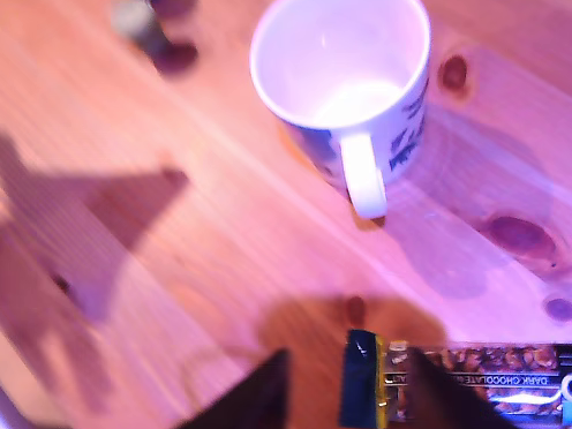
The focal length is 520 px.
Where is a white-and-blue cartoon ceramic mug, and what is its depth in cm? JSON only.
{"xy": [344, 74], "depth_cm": 30.8}
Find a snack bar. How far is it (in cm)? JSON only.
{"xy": [517, 382], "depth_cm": 24.7}
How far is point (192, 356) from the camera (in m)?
0.295
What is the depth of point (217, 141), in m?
0.336
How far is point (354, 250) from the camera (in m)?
0.297
